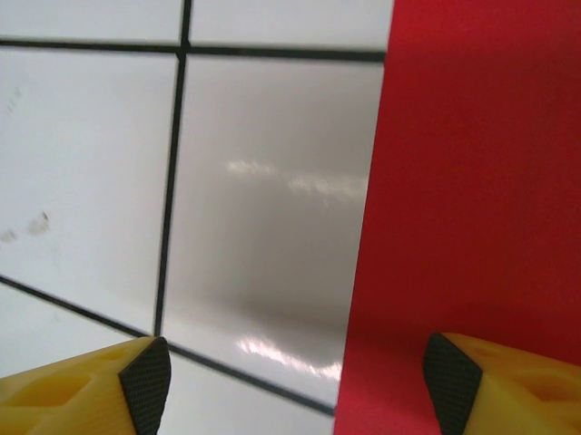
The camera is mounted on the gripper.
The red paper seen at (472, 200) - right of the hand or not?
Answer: Yes
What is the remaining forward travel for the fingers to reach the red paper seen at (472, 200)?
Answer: About 12 millimeters.
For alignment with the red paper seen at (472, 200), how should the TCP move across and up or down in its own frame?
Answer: Right 42 millimeters and up 38 millimeters.
